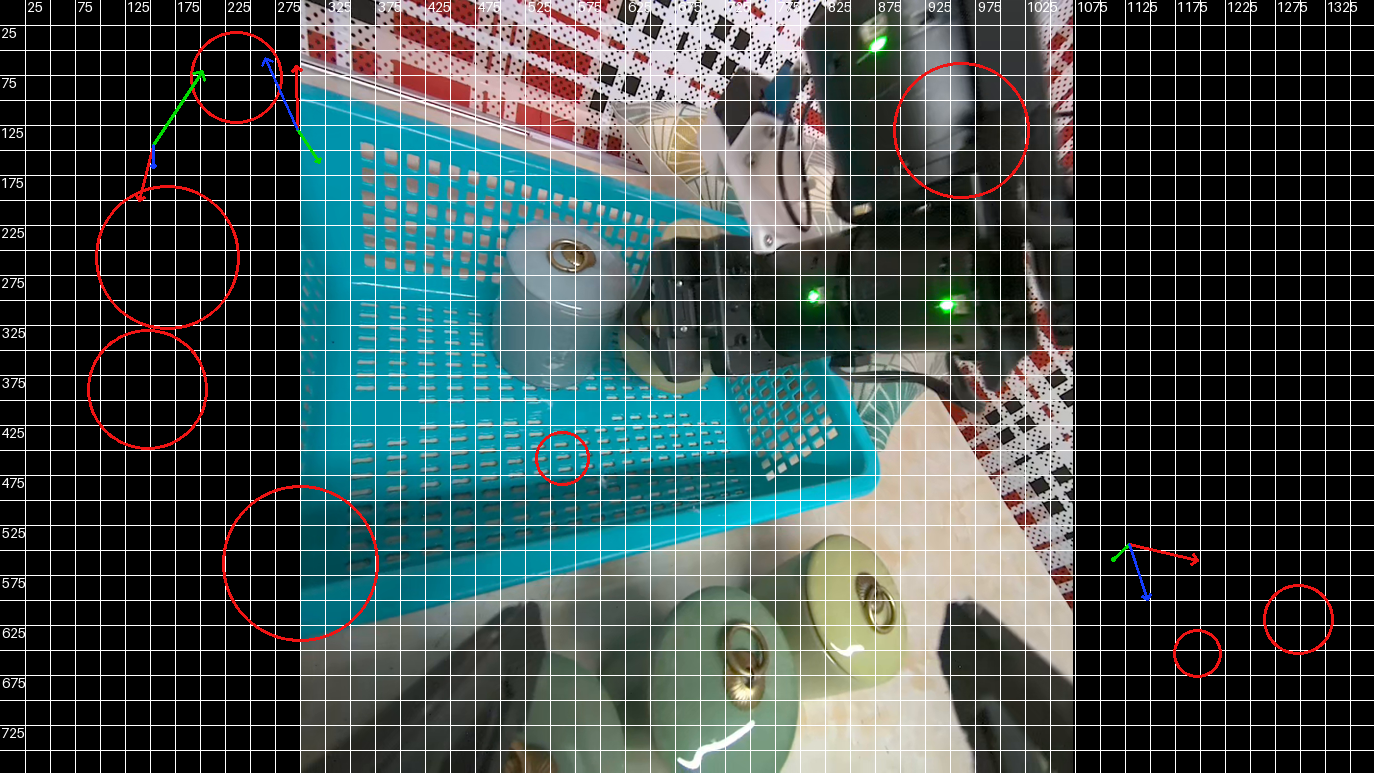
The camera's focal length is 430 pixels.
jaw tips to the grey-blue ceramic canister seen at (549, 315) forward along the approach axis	0.196 m.
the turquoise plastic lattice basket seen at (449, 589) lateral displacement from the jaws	0.098 m left.
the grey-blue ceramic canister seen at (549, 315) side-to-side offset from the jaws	0.117 m left.
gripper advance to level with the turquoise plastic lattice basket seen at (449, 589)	0.039 m.
